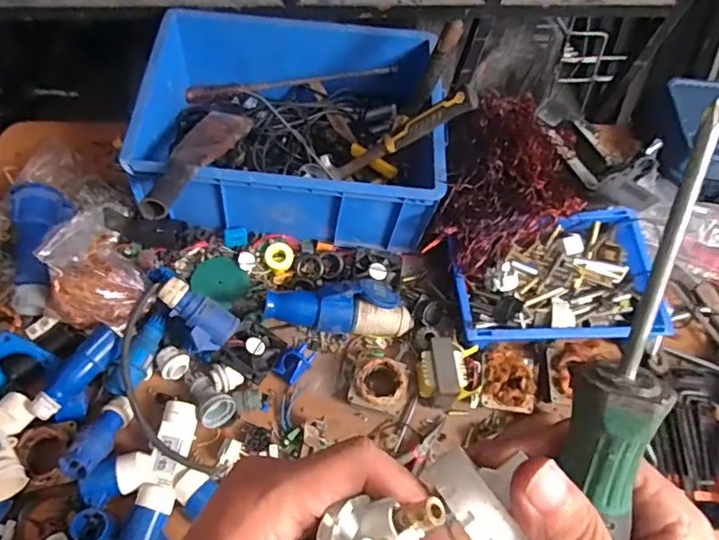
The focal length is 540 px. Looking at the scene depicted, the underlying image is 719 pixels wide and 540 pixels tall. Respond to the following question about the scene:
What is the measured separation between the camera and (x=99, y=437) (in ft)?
2.256

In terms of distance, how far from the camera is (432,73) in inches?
33.96

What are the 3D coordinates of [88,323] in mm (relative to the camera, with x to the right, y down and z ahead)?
(-388, 77, 742)

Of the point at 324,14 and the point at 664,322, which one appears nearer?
the point at 664,322

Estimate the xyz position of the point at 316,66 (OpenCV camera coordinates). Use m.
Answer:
(-0.082, -0.377, 1.003)

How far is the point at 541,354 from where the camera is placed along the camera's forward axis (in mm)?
894

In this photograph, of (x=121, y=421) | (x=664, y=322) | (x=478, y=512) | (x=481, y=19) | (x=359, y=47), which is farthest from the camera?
(x=481, y=19)

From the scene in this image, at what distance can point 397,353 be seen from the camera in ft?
2.917

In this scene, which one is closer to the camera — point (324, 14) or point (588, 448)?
point (588, 448)

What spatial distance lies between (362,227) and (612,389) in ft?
2.422

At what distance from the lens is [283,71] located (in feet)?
3.331

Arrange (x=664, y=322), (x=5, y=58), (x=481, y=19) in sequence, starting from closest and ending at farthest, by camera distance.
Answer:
(x=664, y=322) → (x=481, y=19) → (x=5, y=58)

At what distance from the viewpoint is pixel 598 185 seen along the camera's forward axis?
35.08 inches

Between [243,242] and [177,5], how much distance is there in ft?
1.430

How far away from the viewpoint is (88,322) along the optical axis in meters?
0.741

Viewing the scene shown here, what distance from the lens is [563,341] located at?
0.887 metres

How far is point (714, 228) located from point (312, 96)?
74.5 cm

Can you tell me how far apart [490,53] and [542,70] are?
0.205 metres

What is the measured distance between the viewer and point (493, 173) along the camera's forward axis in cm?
83.0

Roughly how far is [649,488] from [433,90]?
77.8 cm

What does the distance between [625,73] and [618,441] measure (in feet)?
4.128

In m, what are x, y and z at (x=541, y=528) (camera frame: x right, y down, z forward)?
(0.054, 0.078, 0.169)

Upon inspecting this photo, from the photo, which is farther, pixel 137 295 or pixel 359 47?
pixel 359 47
